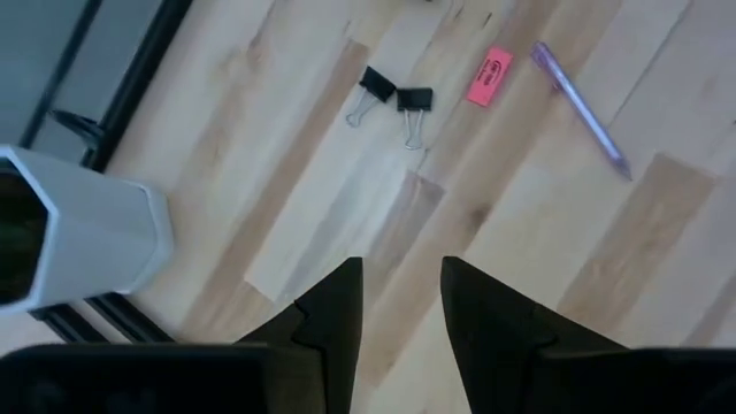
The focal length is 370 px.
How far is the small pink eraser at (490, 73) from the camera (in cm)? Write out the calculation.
Real span ≈ 5.1 cm
Edge pixels: (475, 102), (503, 51)
Span in the image = √((503 − 475)² + (102 − 51)²) = 58 px
Distance = focal length × real span / span in the image = 370 × 5.1 / 58 = 32.5 cm
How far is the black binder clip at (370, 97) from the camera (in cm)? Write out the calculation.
Real span ≈ 5.4 cm
Edge pixels: (356, 127), (382, 75)
Span in the image = √((382 − 356)² + (127 − 75)²) = 58 px
Distance = focal length × real span / span in the image = 370 × 5.4 / 58 = 34.4 cm
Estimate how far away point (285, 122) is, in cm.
38.8
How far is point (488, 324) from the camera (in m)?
0.07
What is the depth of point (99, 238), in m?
0.32
